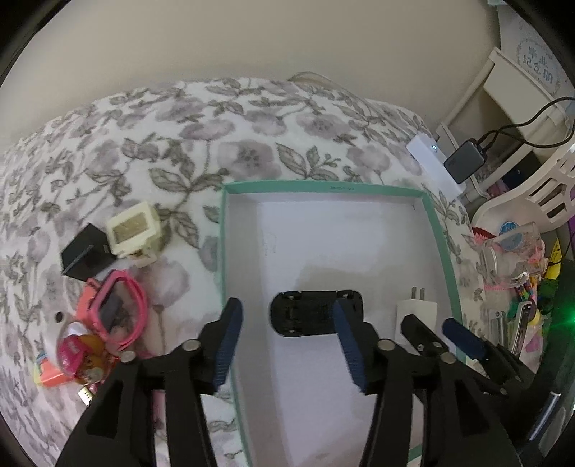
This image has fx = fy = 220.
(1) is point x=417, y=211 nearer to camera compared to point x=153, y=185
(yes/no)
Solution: No.
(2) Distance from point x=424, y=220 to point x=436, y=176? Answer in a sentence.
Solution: I get 10.9 centimeters.
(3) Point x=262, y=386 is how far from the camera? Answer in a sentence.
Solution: The depth is 15.5 centimeters.
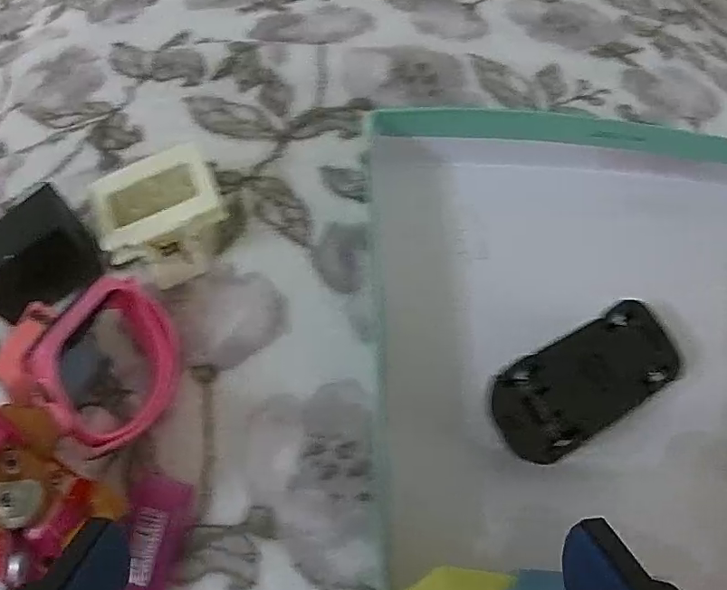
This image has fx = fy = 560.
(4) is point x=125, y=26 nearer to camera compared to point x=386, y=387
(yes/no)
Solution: No.
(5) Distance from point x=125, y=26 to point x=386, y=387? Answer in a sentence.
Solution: I get 29.8 centimeters.
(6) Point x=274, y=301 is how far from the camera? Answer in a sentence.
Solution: The depth is 21.5 centimeters.
